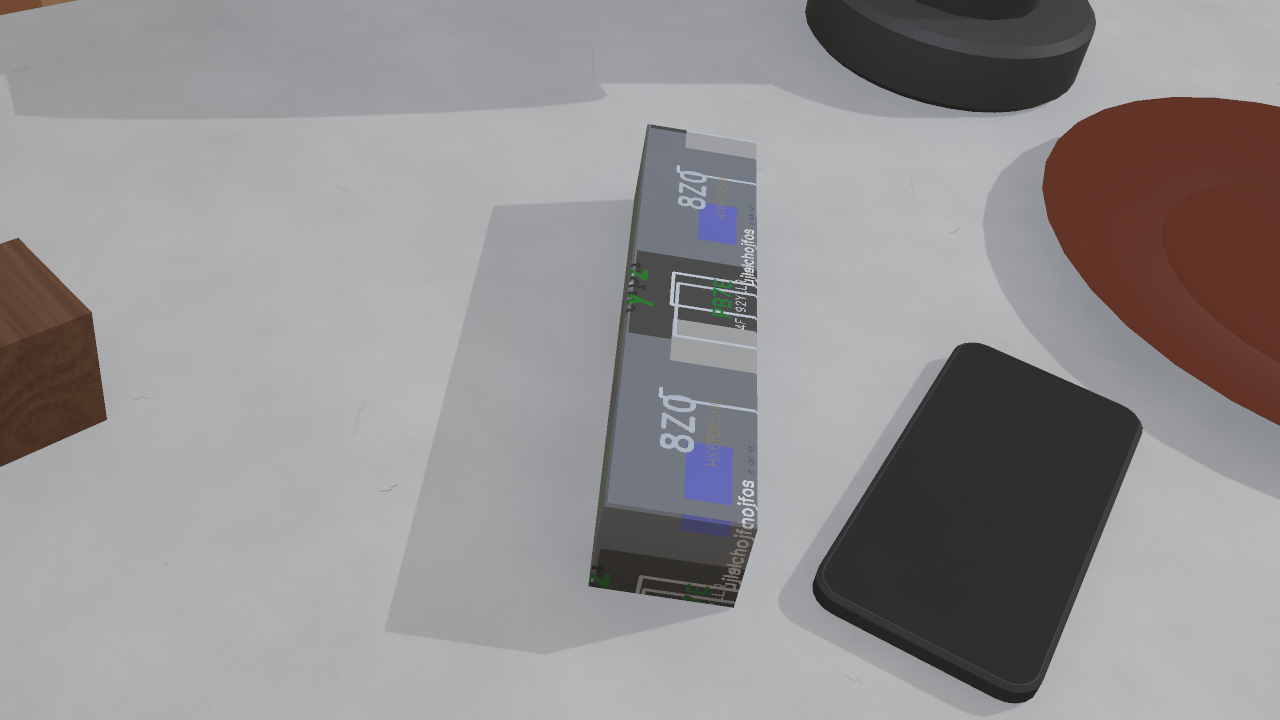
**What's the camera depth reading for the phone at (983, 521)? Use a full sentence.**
The distance between the camera and the phone at (983, 521) comes out to 17.0 inches.

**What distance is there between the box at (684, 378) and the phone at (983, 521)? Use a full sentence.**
The straight-line distance between the box at (684, 378) and the phone at (983, 521) is 4.2 inches.

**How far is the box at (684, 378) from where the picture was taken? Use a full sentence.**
The distance between the camera and the box at (684, 378) comes out to 16.5 inches.

